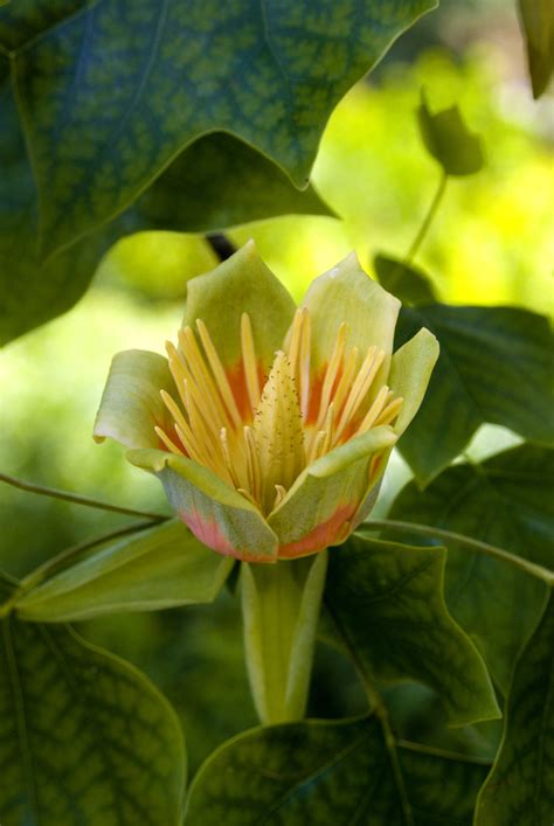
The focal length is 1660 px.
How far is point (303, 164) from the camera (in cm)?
30.9
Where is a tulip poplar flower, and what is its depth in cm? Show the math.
Pixel: (274, 435)
Opposite edges: (253, 245), (263, 719)
Span in pixels = √((263 − 253)² + (719 − 245)²) = 474 px
Real span ≈ 9.3 cm
Distance = focal length × real span / span in pixels = 1660 × 9.3 / 474 = 32.6 cm
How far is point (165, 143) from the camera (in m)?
0.322
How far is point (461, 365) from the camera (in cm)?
38.8
